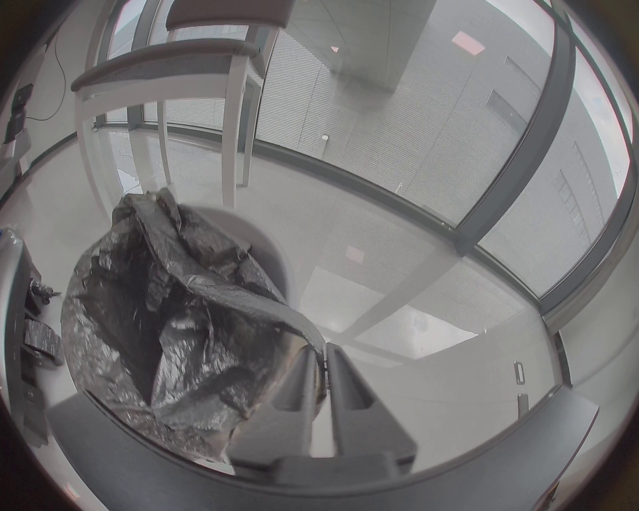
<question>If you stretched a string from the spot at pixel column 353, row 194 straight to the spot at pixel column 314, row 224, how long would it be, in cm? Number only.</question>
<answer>41.2</answer>
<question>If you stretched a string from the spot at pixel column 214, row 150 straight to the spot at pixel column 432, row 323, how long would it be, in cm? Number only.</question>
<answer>137.1</answer>
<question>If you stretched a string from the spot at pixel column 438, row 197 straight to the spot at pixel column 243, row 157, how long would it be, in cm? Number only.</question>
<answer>115.8</answer>
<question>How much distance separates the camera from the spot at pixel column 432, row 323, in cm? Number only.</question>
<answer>46.8</answer>
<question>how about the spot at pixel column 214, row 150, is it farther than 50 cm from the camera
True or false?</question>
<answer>true</answer>
